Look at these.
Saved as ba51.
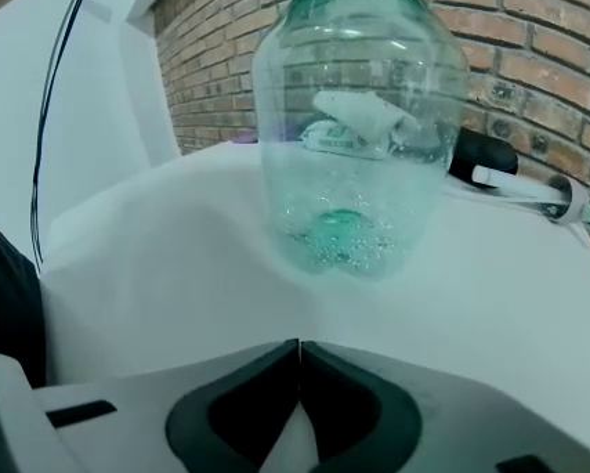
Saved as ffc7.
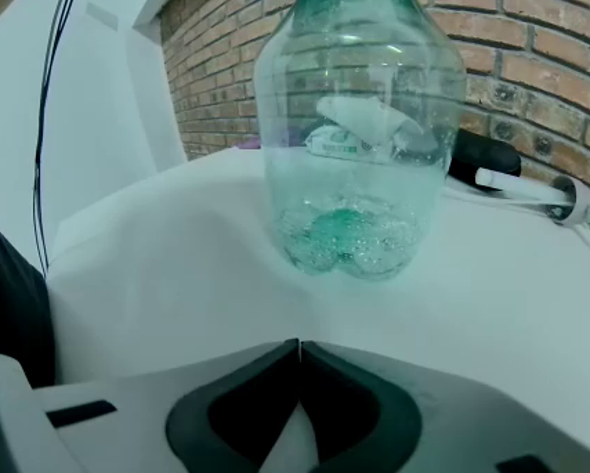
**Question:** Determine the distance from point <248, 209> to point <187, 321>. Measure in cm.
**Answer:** About 14.3 cm

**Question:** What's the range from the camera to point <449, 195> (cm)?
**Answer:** About 22.8 cm

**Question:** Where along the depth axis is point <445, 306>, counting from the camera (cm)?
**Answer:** About 11.6 cm

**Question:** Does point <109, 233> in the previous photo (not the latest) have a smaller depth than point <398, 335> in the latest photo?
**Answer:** No

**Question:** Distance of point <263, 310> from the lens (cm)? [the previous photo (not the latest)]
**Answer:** About 12.8 cm

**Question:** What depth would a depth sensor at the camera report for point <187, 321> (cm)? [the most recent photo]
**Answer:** About 12.7 cm

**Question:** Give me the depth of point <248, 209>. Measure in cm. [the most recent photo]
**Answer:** About 23.7 cm

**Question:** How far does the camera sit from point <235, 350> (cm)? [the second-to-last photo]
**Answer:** About 11.2 cm

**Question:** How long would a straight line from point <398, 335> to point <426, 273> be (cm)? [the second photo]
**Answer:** About 5.8 cm

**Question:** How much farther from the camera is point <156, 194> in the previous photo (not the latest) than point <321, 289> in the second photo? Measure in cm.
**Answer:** 15.8 cm

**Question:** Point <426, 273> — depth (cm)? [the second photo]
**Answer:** About 13.9 cm

